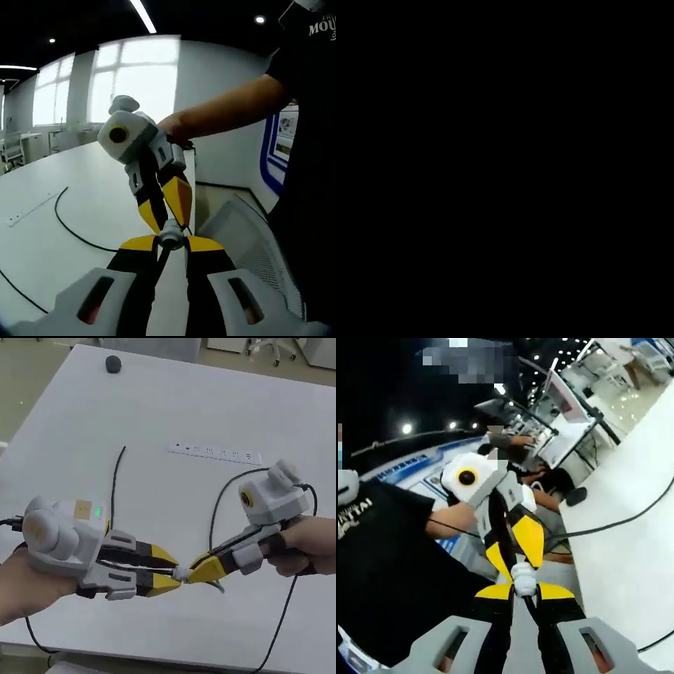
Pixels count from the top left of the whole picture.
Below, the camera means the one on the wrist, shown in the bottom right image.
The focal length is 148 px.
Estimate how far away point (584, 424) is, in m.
0.46
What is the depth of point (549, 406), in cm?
420.4
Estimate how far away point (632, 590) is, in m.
0.18
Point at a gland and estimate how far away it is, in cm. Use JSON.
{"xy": [525, 579], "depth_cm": 10.7}
